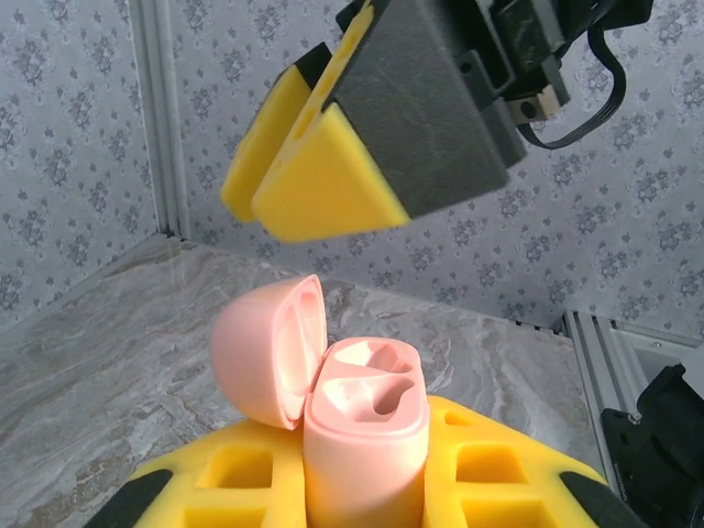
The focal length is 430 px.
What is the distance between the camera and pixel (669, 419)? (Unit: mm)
360
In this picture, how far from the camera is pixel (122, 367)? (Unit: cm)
50
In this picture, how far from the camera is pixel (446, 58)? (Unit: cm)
9
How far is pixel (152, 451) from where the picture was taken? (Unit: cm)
42
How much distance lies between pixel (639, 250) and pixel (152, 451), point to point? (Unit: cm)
69
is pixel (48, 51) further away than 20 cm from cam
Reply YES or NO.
YES
